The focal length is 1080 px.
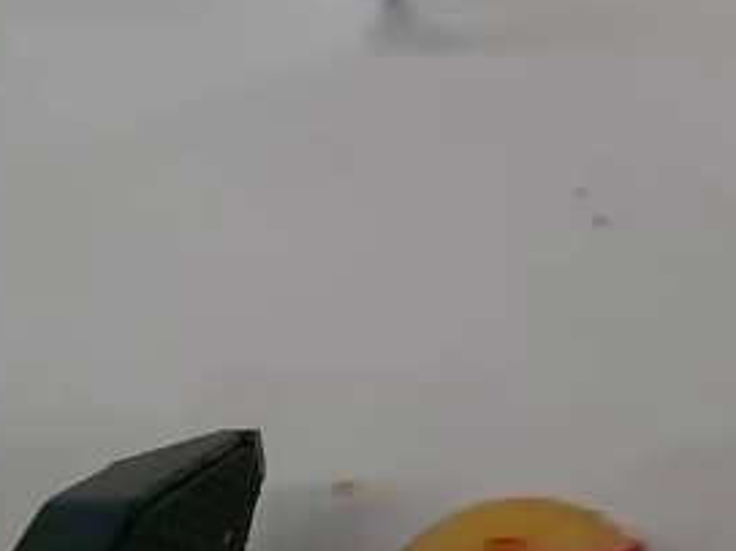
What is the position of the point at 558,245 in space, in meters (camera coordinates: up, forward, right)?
(0.004, 0.135, 0.024)

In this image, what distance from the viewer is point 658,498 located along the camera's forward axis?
0.339ft

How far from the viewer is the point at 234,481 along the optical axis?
88 millimetres

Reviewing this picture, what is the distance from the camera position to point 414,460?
11.1 centimetres

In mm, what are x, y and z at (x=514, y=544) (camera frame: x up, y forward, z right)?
(-23, 93, 13)

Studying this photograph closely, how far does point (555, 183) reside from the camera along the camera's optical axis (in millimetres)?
144

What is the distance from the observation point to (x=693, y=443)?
106 millimetres

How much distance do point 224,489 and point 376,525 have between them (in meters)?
0.02

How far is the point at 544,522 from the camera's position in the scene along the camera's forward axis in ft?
0.31

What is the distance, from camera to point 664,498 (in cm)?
10.3

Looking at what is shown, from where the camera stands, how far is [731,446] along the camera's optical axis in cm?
10.5

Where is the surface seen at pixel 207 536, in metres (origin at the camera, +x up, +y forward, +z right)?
(-0.020, 0.085, -0.012)

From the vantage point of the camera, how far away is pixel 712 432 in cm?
10.7
